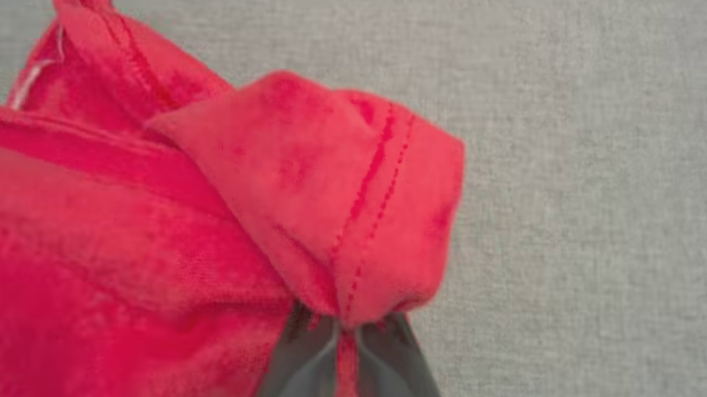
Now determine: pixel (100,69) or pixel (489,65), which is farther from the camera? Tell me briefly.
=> I think pixel (489,65).
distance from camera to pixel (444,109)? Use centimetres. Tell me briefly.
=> Roughly 19.2 cm.
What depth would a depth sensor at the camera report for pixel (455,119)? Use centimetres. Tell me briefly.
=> I'd say 19.0 cm.
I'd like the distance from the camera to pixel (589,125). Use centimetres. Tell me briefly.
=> The depth is 19.2 cm.
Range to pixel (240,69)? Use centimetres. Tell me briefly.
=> Maybe 19.8 cm.
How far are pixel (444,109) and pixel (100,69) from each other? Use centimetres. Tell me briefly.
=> Around 13.1 cm.
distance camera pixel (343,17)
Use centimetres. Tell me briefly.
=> It's 21.3 cm away.
